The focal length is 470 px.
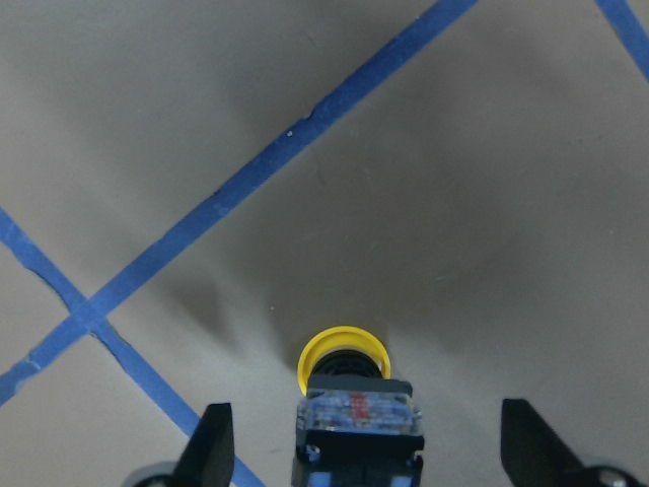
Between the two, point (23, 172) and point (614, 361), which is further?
point (614, 361)

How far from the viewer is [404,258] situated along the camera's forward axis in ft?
0.651

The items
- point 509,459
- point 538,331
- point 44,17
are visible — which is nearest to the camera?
point 509,459

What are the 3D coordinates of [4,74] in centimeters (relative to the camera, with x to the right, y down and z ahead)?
(-12.6, -6.5, 18.1)

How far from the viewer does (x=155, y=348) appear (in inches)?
8.03

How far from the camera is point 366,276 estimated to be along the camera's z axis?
200 mm

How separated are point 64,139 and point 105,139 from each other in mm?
16

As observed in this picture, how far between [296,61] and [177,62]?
1.80 inches

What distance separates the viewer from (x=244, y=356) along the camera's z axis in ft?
0.673

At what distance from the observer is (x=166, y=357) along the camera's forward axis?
205 millimetres

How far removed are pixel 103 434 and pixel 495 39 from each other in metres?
0.234

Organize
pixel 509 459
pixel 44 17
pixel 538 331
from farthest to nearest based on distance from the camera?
pixel 538 331 → pixel 44 17 → pixel 509 459

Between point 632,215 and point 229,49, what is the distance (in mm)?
177

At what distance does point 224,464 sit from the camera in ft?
0.427

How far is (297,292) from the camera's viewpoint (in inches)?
7.88

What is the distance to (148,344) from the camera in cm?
20.4

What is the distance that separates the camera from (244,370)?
0.677ft

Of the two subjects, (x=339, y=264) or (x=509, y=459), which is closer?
(x=509, y=459)

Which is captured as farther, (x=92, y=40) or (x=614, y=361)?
(x=614, y=361)

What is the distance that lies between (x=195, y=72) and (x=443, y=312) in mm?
140

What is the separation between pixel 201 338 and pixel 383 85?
0.129m

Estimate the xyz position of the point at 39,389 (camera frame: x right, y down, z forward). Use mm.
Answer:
(-128, 64, 206)

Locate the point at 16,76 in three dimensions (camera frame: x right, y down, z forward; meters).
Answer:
(-0.122, -0.064, 0.181)
